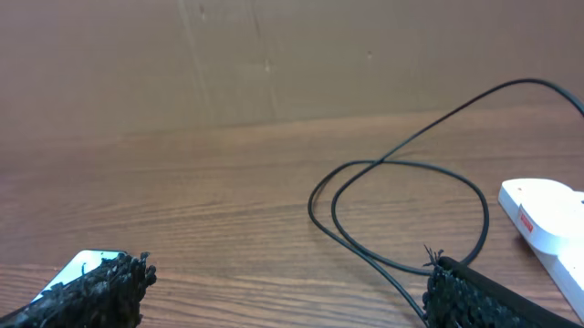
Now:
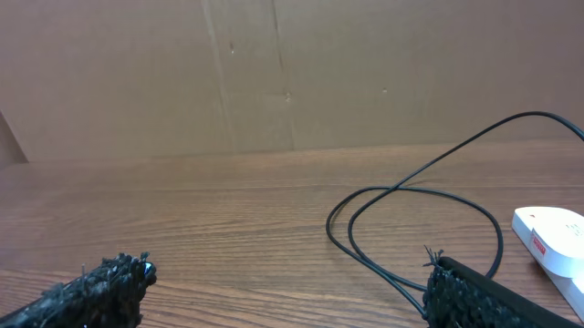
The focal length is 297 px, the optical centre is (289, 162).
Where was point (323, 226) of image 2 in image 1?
[306, 205]
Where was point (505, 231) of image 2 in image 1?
[491, 205]
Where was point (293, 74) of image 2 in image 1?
[271, 40]
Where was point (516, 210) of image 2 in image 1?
[504, 183]
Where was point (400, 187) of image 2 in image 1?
[385, 160]
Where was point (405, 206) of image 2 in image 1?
[390, 181]
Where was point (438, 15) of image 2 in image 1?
out of view
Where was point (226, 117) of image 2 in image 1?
[202, 89]
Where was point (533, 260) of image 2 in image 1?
[519, 235]
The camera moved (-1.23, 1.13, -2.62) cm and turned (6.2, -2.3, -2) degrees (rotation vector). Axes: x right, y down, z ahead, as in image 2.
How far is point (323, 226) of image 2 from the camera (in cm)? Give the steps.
Match in image 1: (306, 205)
Lens distortion: small
Corrected for the turn = (306, 205) rotated by (-6.2, 2.3, 2) degrees = (316, 239)
Shift in y = 239 - 226 = 13 px
Pixels from centre = 239 - 162 = 77 px
Depth = (focal length * move down - pixels from centre * move ahead) / shift = (297 * 1.13 - 77 * (-2.62)) / 13 = (335.61 - (-201.74)) / 13 = 537.35 / 13 = 41.3 cm
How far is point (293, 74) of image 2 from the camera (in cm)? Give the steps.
Match in image 1: (271, 40)
Lens distortion: small
Corrected for the turn = (271, 40) rotated by (-6.2, 2.3, 2) degrees = (287, 76)
Shift in x = 287 - 293 = -6 px, too small to triangulate
Estimated depth: about 59.8 cm
